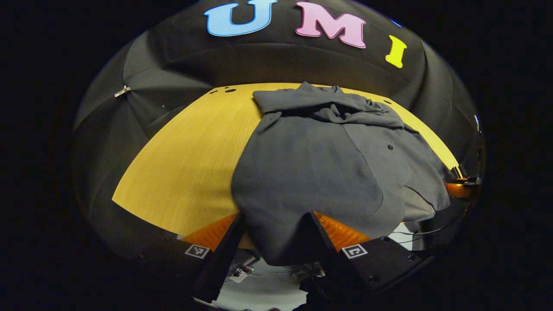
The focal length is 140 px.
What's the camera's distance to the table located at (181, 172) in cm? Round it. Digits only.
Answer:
19
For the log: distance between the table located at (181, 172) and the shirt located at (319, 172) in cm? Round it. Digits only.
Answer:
22
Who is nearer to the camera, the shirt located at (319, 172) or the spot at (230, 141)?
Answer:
shirt located at (319, 172)
